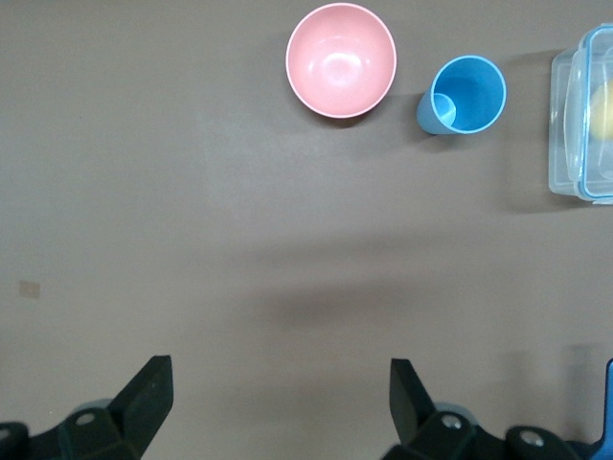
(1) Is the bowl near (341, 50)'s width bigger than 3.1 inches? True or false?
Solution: True.
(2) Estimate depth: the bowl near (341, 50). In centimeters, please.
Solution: Approx. 47.9 centimeters.
